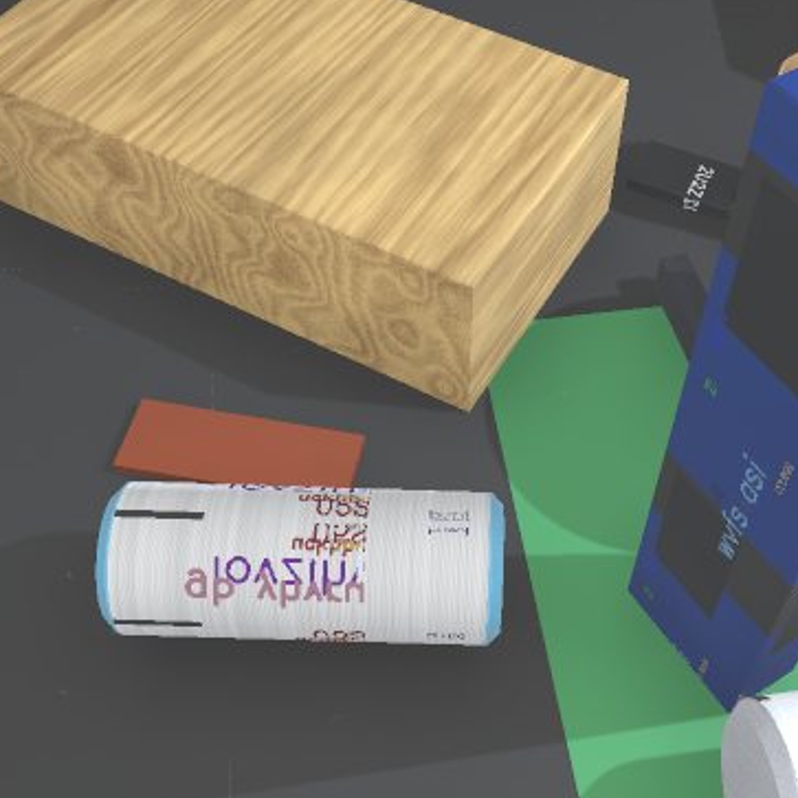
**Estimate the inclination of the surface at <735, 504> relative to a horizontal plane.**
90 degrees

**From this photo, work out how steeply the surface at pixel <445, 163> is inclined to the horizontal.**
0 degrees

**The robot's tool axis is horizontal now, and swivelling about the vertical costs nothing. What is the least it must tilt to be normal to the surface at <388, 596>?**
38 degrees

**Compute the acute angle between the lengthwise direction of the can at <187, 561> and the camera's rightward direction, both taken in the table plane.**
3 degrees

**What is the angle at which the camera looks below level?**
52 degrees

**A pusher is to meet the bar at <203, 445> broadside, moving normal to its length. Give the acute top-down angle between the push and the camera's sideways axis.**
76 degrees

